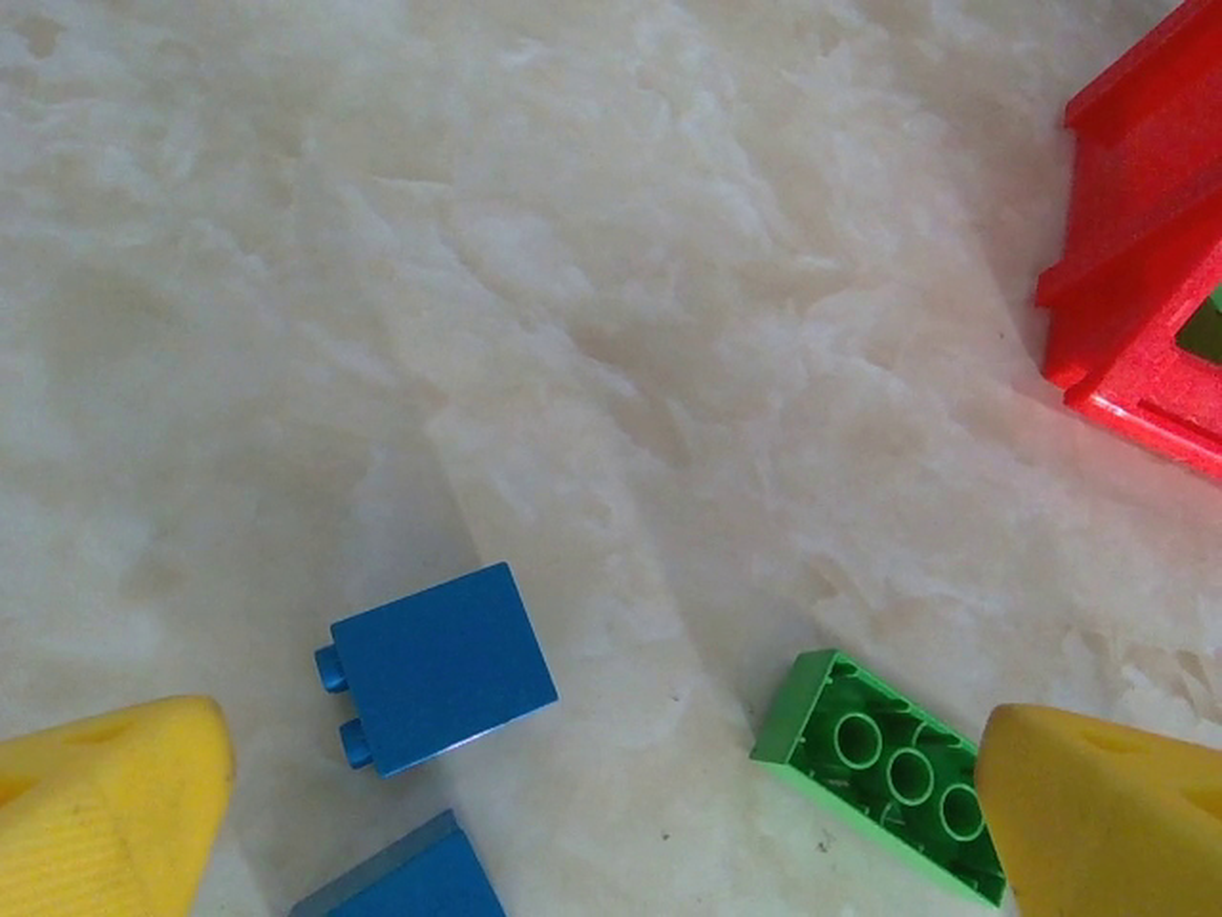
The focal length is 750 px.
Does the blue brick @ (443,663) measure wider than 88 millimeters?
no

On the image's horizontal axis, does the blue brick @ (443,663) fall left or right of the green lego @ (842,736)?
left

